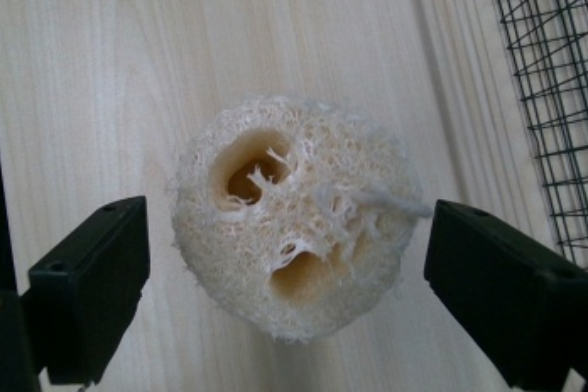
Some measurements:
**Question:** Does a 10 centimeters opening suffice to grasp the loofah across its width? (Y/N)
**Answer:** Y.

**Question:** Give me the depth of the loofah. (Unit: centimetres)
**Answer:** In camera coordinates, the loofah has a depth of 9.2 centimeters.

